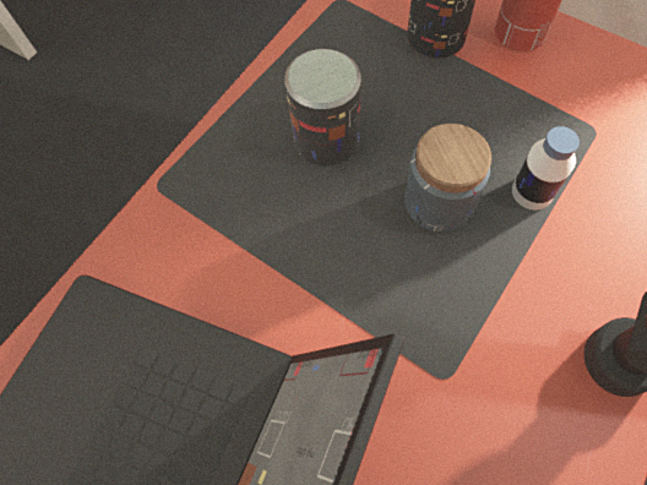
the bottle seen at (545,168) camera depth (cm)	52.3
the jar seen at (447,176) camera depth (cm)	49.8
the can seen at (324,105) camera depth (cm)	52.3
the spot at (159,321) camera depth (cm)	54.6
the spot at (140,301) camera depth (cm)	55.5
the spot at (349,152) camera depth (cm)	60.9
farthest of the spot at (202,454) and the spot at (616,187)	spot at (616,187)
